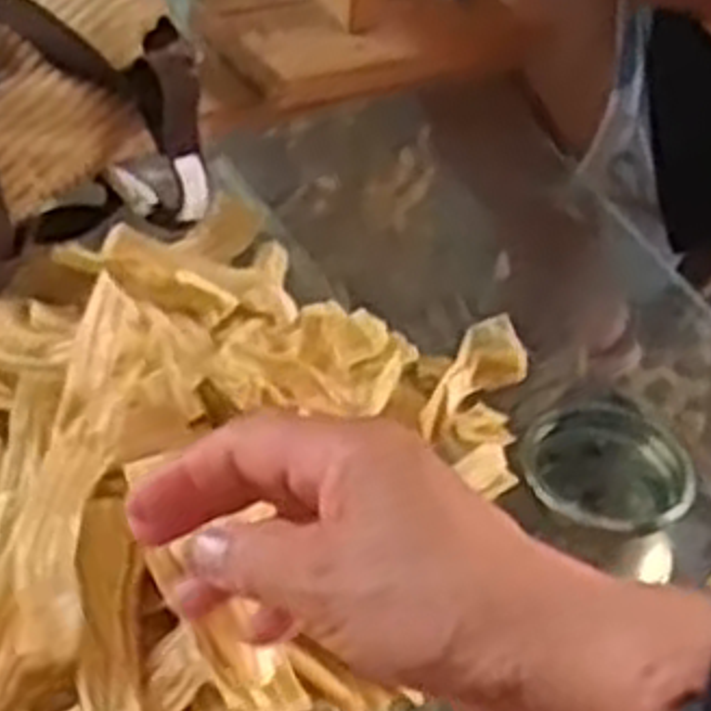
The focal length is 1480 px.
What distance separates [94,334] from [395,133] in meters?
0.924

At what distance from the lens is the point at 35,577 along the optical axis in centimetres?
47.2

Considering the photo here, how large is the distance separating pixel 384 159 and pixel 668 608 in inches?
44.54

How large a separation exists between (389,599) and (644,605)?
62 mm

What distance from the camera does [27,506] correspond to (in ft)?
1.654

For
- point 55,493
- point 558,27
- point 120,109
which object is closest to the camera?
point 55,493

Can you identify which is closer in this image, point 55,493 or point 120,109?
point 55,493

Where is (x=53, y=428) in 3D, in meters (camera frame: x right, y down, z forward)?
(-0.111, 0.026, 0.534)

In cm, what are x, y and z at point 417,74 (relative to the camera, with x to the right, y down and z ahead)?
(3.0, -13.7, 75.2)

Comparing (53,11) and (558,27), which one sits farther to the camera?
(558,27)

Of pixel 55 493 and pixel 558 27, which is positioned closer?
pixel 55 493

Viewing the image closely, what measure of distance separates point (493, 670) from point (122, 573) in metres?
0.167

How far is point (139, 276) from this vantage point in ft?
2.013

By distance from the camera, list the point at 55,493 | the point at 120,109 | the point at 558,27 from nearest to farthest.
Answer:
1. the point at 55,493
2. the point at 120,109
3. the point at 558,27

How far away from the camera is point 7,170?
63.3 centimetres

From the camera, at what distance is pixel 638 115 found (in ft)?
3.514

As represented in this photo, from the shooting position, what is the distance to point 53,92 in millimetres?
639

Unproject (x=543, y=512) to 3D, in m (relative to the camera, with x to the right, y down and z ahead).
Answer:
(0.077, 0.065, 0.611)

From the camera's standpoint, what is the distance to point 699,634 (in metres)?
0.351

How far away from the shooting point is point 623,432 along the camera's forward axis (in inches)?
25.20

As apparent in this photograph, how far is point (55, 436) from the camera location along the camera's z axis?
531mm

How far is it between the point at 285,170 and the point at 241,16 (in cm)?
63.3

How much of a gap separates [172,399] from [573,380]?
0.803 meters
